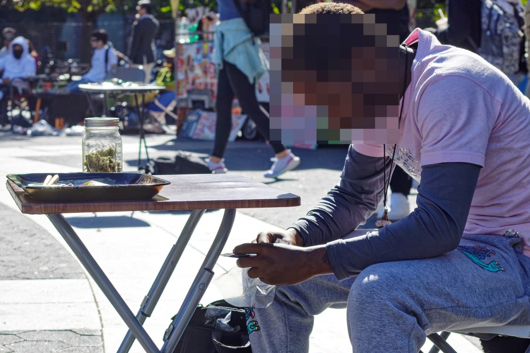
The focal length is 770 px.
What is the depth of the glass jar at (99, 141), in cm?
284.2
